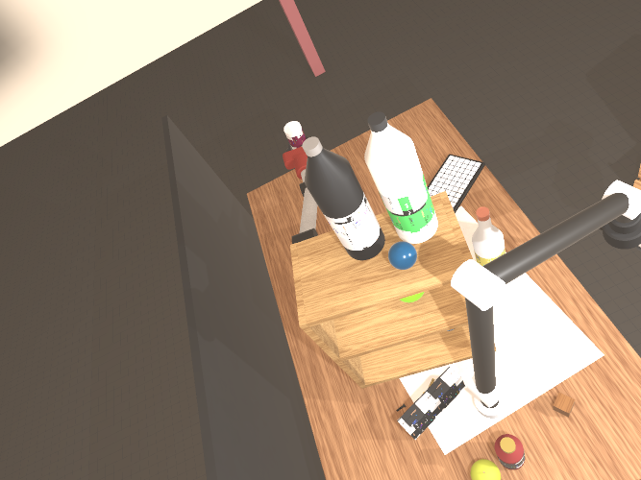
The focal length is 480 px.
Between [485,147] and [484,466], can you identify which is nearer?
[484,466]

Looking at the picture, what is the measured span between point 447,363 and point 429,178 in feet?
2.122

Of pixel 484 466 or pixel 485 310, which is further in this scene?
pixel 484 466

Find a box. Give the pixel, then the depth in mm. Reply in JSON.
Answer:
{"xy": [431, 402], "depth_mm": 1136}

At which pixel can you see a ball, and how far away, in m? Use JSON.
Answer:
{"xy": [402, 255], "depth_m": 0.919}

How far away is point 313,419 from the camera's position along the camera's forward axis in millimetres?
1311

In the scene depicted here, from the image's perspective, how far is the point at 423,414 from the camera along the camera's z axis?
1.129m

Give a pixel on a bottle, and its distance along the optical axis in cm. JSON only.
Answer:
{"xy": [486, 238], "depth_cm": 116.2}

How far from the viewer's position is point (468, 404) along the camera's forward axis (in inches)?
46.58

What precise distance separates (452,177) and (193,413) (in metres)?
1.827

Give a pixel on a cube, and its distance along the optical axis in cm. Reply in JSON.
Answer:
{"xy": [563, 404], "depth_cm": 107.6}

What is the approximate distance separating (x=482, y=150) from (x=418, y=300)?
1.882m

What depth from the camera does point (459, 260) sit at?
3.040 feet

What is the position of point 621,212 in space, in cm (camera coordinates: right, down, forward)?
(56.1, -5.1, 88.6)

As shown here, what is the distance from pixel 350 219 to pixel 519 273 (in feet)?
1.010

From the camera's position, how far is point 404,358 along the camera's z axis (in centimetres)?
129.1

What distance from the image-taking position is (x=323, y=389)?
4.418 ft

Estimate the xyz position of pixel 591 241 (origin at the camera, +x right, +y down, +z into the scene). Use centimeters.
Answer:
(126.9, 0.7, 222.8)

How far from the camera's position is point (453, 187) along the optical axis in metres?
1.537

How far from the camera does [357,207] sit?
885 millimetres

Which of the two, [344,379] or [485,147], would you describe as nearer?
[344,379]
